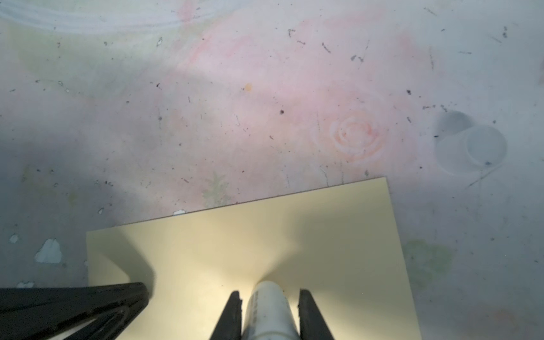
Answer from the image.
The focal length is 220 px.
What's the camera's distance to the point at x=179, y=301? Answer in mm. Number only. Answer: 146
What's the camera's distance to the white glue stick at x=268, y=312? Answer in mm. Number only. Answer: 83
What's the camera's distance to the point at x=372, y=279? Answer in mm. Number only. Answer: 144
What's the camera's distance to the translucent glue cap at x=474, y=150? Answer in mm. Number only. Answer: 156
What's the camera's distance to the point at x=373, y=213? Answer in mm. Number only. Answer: 151
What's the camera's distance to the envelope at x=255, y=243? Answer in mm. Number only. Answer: 151
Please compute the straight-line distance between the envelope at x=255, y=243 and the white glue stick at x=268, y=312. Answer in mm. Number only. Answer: 68
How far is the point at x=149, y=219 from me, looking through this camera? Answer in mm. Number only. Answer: 157
